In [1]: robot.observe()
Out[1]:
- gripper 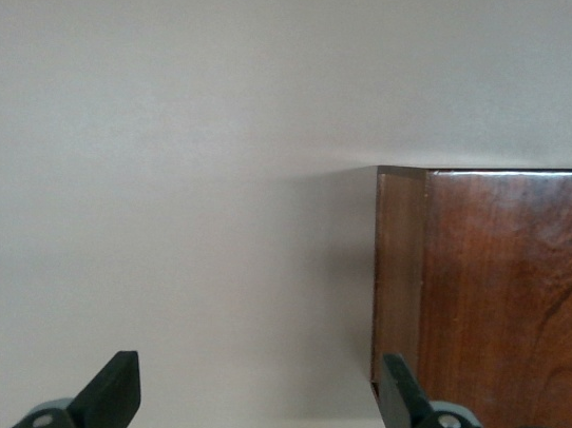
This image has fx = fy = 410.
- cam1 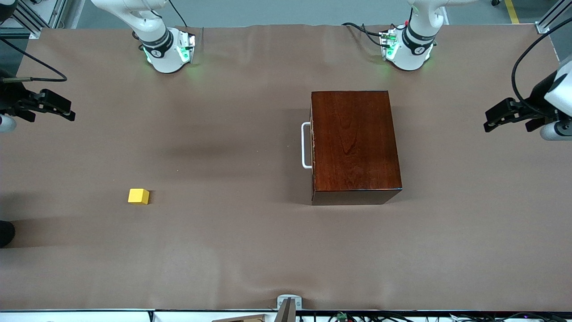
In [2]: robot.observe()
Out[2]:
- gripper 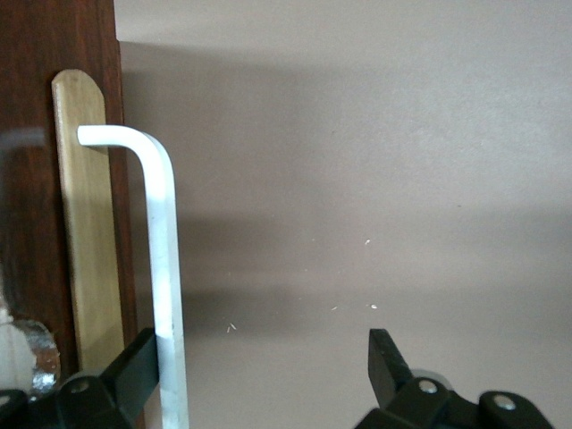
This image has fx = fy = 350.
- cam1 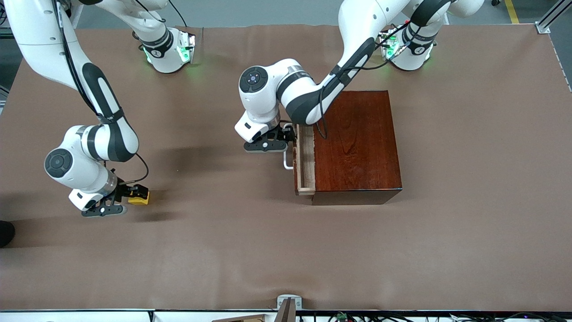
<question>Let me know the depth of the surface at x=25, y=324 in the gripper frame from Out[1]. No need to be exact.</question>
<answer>64 cm</answer>
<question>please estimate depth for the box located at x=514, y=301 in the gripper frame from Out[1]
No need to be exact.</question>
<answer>41 cm</answer>
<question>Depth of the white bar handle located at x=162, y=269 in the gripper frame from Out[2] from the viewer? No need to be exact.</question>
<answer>13 cm</answer>
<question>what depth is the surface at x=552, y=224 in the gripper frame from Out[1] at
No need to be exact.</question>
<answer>40 cm</answer>
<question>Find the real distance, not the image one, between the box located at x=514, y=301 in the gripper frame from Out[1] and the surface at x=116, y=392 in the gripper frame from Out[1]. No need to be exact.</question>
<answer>40 cm</answer>
